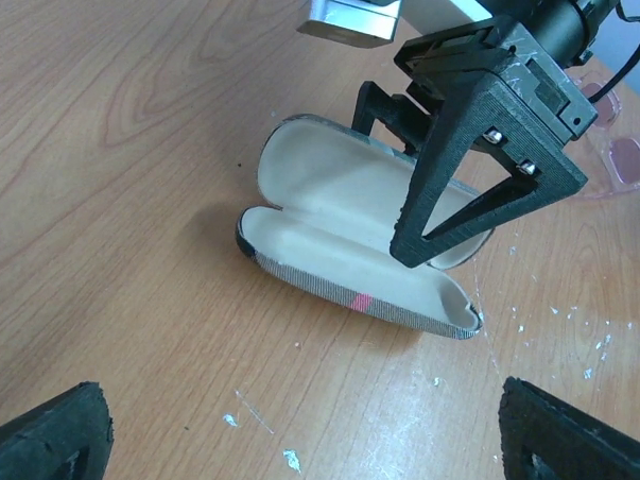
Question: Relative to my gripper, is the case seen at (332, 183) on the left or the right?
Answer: To line up with the case seen at (332, 183), the gripper must shift right.

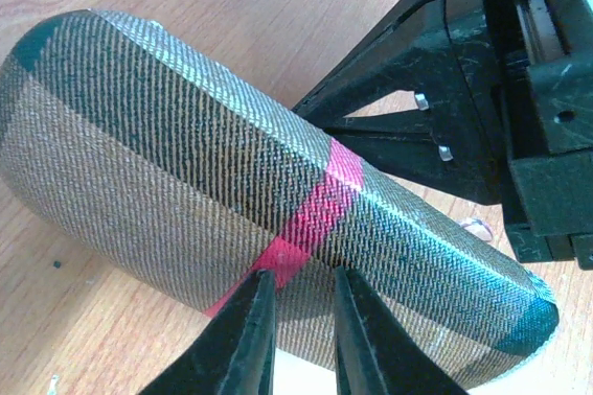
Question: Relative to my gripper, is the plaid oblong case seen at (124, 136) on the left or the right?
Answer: To line up with the plaid oblong case seen at (124, 136), the gripper must shift left.

